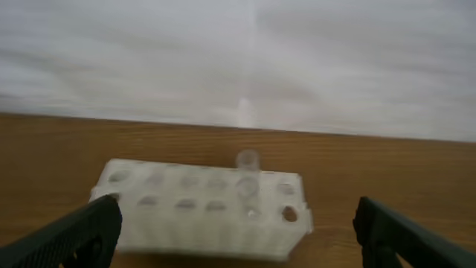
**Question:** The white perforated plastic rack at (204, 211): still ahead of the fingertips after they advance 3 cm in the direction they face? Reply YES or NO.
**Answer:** YES.

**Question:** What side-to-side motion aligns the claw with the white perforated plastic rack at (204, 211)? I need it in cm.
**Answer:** left: 3.0

